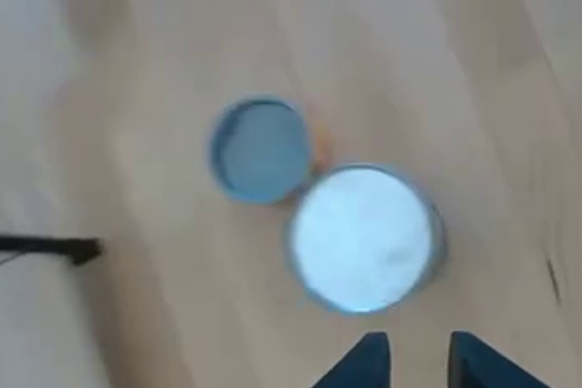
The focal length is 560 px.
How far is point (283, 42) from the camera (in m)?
0.360
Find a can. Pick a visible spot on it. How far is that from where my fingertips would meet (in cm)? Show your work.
Where the fingertips would meet: pixel (415, 356), depth ≈ 11.0 cm
Can: pixel (364, 241), depth ≈ 25.1 cm
Ahead = object depth - fingertip depth = 25.1 - 11.0 = 14.1 cm
Right of the fingertips ≈ -1.0 cm
Down from the fingertips ≈ -2.6 cm
Total distance = √(ahead² + right² + down²) = √(14.1² + (-1.0)² + (-2.6)²) = 14.4 cm
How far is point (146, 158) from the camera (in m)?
0.381
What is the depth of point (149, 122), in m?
0.380
